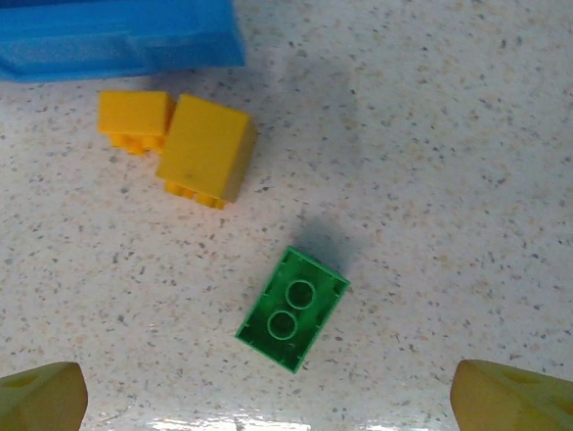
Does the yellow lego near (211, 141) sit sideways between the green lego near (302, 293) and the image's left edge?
yes
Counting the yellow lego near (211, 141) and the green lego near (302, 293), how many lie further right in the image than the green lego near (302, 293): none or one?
none
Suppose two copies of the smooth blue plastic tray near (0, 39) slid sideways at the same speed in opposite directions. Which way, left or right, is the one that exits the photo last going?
right
